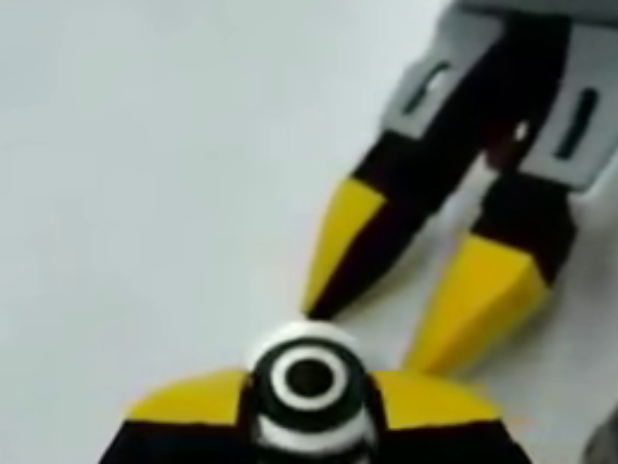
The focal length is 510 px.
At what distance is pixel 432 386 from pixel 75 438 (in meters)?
0.104

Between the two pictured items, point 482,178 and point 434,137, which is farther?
point 482,178

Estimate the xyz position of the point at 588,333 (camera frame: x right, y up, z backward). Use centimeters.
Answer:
(9.8, -4.0, -16.1)

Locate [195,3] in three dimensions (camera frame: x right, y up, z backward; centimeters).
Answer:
(-10.1, 19.7, -40.5)

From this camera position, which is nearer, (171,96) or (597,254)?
(597,254)

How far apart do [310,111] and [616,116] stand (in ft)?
0.568

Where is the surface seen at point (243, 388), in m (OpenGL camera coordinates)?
(-0.014, -0.034, -0.107)

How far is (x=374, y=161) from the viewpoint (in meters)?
0.170

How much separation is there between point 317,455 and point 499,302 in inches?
2.38

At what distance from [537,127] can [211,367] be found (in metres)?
0.123

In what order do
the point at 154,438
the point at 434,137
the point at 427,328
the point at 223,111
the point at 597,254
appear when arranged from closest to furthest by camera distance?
the point at 154,438, the point at 427,328, the point at 434,137, the point at 597,254, the point at 223,111

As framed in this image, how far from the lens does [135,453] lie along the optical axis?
0.256 ft

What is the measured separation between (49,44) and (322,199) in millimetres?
279

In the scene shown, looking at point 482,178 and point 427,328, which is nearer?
point 427,328

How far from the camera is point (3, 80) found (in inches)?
11.84

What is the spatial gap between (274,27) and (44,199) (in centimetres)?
22.4

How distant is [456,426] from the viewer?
8.4 cm

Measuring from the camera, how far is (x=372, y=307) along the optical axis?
6.86 inches

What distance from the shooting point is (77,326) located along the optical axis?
163 mm

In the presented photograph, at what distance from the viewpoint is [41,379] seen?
14.6 centimetres

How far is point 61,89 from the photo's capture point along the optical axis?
28.9 centimetres

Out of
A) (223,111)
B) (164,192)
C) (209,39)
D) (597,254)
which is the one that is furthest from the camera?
(209,39)

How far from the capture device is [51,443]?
0.130m
